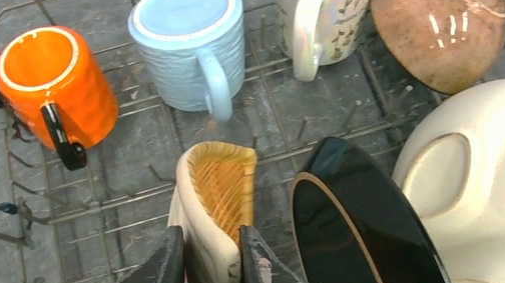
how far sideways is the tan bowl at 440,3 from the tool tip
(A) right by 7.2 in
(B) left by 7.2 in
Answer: (A)
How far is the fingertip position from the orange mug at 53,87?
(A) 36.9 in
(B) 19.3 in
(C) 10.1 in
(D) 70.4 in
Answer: (C)
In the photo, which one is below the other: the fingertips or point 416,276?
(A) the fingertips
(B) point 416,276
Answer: (B)
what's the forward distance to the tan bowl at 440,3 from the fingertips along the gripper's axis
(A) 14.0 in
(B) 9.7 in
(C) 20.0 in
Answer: (B)
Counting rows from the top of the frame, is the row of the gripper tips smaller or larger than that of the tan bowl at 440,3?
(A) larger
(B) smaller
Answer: (A)
